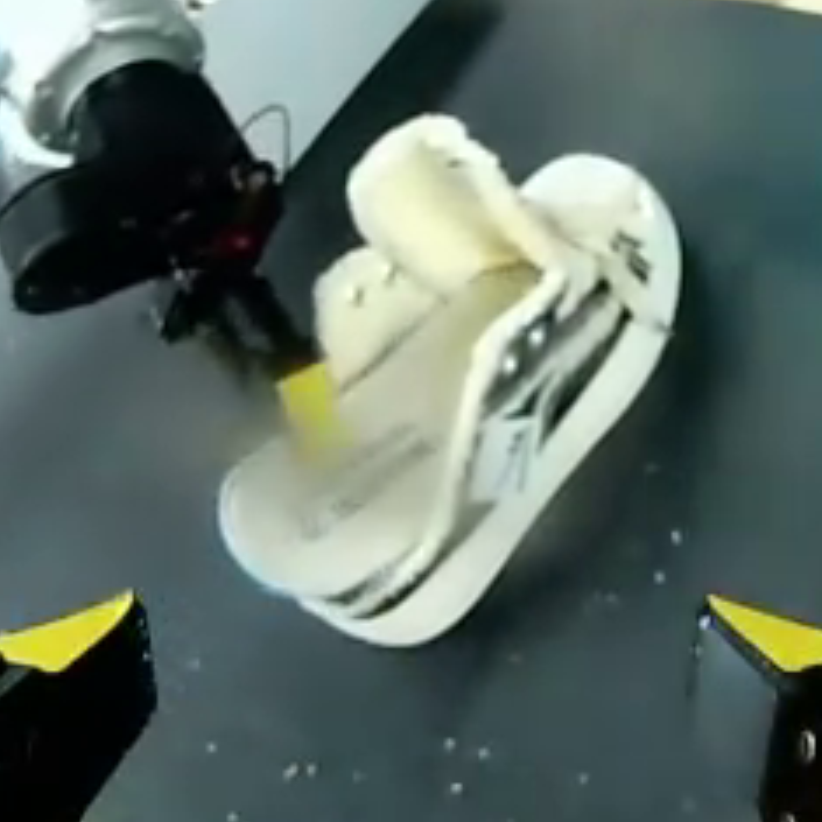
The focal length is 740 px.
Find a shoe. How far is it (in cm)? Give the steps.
Pixel: (505, 267)
Edge pixels: (315, 329), (593, 443)
Apparent size = √((593 − 315)² + (443 − 329)²) = 300 px
Physical size ≈ 13.0 cm
Distance = focal length × physical size / apparent size = 740 × 13.0 / 300 = 32.1 cm
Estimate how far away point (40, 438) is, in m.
0.449
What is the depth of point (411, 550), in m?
0.274
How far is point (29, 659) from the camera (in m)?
0.076
